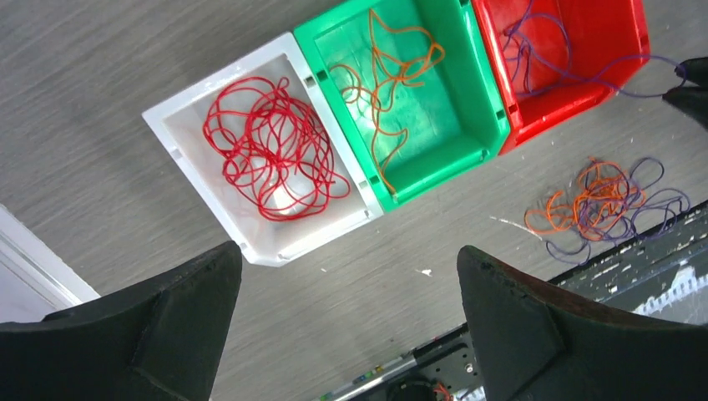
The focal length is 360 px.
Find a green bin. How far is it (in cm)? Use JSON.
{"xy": [448, 110], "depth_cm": 35.3}
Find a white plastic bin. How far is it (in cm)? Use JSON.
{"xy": [274, 242], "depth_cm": 35.2}
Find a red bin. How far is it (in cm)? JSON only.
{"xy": [603, 22], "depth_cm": 29.4}
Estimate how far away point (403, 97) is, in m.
0.34
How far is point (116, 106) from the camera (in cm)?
31.8
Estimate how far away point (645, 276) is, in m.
0.47
